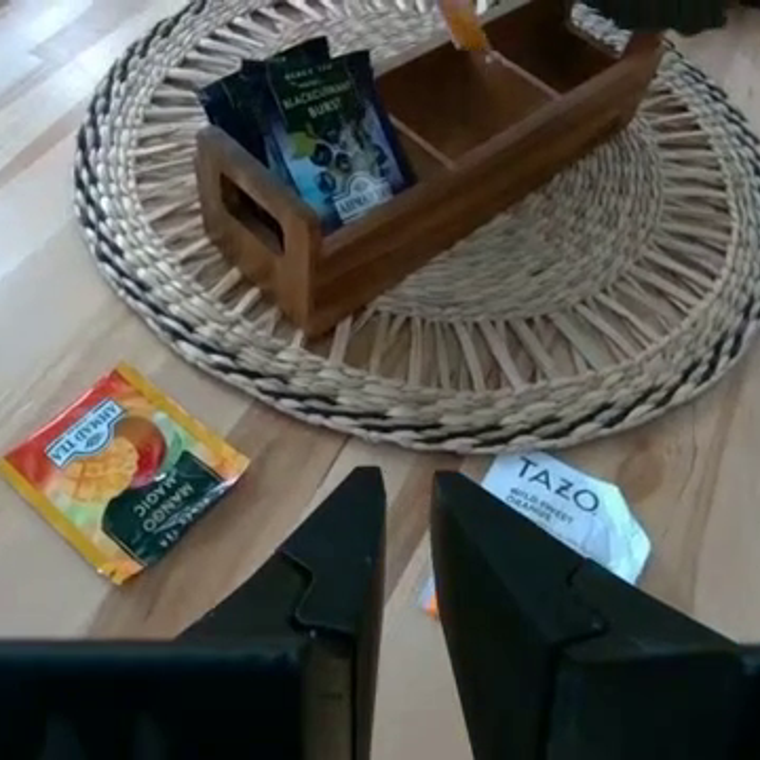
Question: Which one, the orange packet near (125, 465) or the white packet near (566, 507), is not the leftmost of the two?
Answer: the white packet

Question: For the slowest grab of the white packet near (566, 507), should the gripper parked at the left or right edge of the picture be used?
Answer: left

